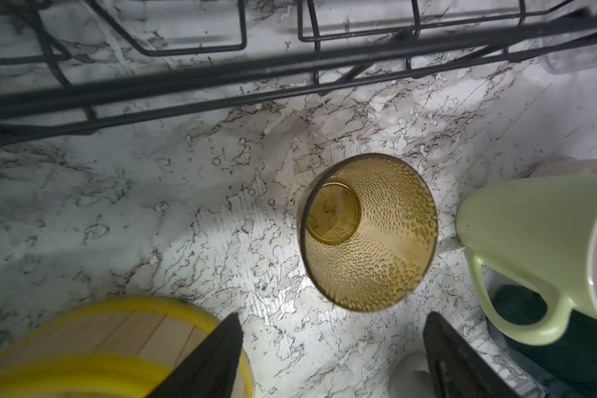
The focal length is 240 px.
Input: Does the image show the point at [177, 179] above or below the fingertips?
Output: above
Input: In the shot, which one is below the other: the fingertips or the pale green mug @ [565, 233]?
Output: the fingertips
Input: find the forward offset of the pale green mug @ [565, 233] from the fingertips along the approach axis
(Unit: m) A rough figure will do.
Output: 0.05 metres
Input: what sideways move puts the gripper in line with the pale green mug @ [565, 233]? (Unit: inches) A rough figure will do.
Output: 5 inches right
